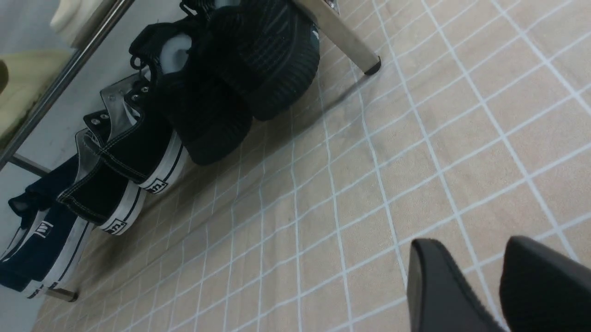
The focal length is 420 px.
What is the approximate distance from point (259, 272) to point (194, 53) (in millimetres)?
217

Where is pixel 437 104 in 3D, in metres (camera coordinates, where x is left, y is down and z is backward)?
(-0.111, -0.058, -0.349)

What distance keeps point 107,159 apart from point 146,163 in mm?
39

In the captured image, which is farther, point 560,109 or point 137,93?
point 137,93

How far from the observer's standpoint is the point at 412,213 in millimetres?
308

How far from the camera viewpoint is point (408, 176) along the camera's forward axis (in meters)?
0.33

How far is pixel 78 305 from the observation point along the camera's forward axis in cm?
71.2

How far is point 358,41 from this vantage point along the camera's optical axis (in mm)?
415

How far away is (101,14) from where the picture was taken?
1.544 ft

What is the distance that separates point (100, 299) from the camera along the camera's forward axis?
65.3cm

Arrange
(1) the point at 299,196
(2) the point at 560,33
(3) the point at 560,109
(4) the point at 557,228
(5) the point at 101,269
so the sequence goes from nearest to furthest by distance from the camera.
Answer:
(4) the point at 557,228
(3) the point at 560,109
(2) the point at 560,33
(1) the point at 299,196
(5) the point at 101,269

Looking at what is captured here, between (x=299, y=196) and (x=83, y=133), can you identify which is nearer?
(x=299, y=196)

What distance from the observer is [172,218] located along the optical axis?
624mm

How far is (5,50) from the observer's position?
85.9cm

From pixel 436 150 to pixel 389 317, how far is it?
0.430 feet

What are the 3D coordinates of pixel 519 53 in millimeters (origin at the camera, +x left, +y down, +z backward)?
(-161, -90, -316)

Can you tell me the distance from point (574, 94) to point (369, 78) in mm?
208

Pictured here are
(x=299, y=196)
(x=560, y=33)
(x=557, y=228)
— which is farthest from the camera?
(x=299, y=196)

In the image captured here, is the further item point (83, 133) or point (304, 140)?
point (83, 133)

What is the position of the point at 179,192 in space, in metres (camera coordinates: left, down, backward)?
(0.196, 0.031, -0.659)

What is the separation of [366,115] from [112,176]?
1.011 feet

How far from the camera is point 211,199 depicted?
0.56m

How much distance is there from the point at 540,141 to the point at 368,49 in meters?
0.21
